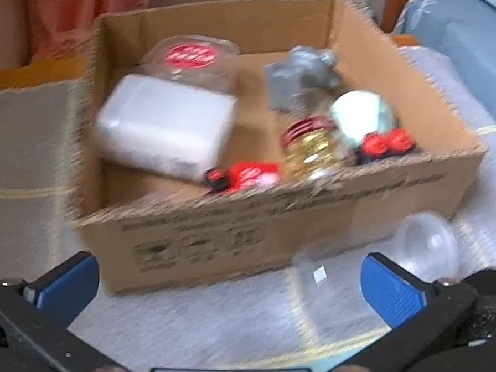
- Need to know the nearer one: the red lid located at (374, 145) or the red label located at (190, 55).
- The red lid
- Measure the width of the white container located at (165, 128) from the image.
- About 0.085 m
